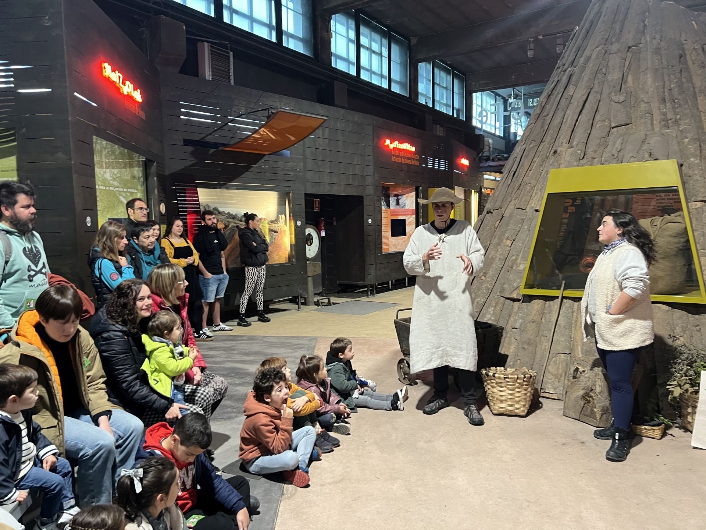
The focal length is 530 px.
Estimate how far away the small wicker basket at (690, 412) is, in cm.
401.2
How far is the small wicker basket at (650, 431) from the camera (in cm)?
398.8
